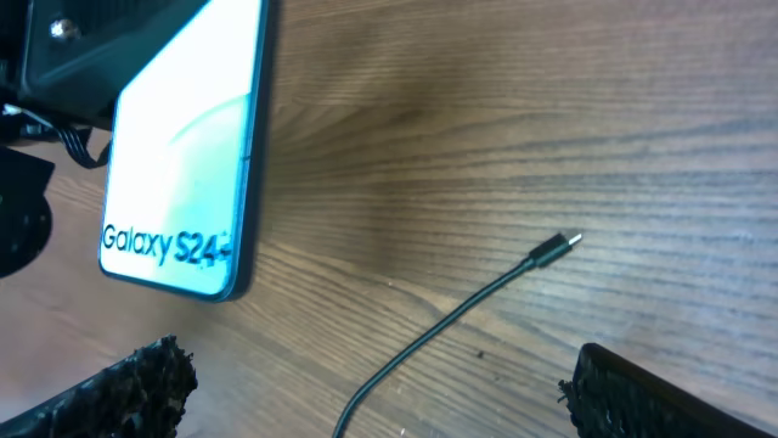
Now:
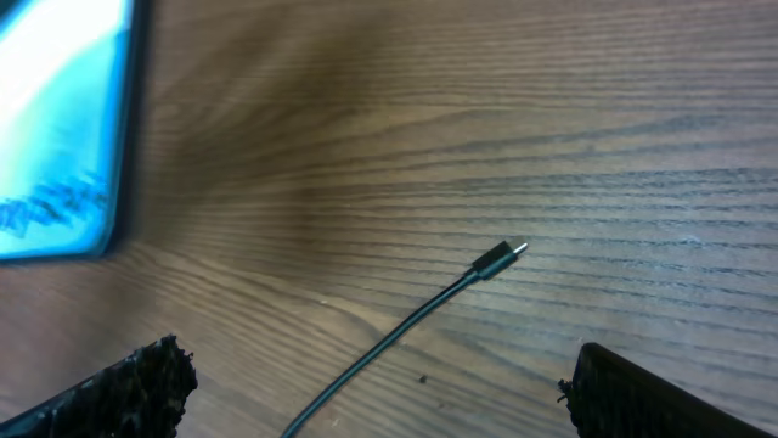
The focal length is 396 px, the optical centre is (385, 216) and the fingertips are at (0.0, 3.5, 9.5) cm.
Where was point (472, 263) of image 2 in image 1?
[528, 252]
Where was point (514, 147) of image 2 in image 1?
[571, 147]
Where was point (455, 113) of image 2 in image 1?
[514, 116]
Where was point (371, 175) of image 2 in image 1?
[434, 171]
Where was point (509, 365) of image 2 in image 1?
[562, 345]
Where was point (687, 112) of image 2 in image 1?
[744, 116]
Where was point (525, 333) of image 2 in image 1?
[578, 317]
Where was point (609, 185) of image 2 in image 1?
[663, 184]
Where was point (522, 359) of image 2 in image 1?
[573, 339]
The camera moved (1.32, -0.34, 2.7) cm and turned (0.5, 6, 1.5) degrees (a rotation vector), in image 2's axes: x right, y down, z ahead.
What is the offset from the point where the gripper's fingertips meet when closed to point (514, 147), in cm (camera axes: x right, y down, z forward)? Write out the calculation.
In image 1: (571, 147)
Lens distortion: small
With the camera's turn undone = (571, 147) rotated by (-0.5, -6, -1.5) degrees = (521, 149)
Parallax in x = 521 - 514 = 7 px, too small to triangulate
Depth ≈ 20.3 cm
Right of the camera = (x - centre x) · depth / focal length = (514 - 385) · 20.3 / 396 = 6.6 cm
Down from the camera = (y - centre y) · depth / focal length = (147 - 216) · 20.3 / 396 = -3.5 cm
Offset = (right, down, depth) - fingertips = (6.6, -3.5, 20.3) - (0.0, 3.5, 9.5) = (6.6, -7.0, 10.8) cm
Between the fingers? no
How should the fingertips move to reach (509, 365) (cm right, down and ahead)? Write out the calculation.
In image 1: (562, 345)
Lens distortion: small
With the camera's turn undone = (562, 345) rotated by (-0.5, -6, -1.5) degrees = (518, 340)
Parallax in y = 340 - 365 = -25 px
Pixels from centre = 340 - 216 = 124 px
Depth = (focal length · move down - pixels from centre · move ahead) / parallax = (396 · (-0.34) - 124 · 2.7) / (-25) = (-134.64 - 334.8) / (-25) = -469.44 / (-25) = 18.8 cm
Right of the camera = (x - centre x) · depth / focal length = (509 - 385) · 18.8 / 396 = 5.9 cm
Down from the camera = (y - centre y) · depth / focal length = (365 - 216) · 18.8 / 396 = 7.1 cm
Offset = (right, down, depth) - fingertips = (5.9, 7.1, 18.8) - (0.0, 3.5, 9.5) = (5.9, 3.6, 9.3) cm
Between the fingers? no
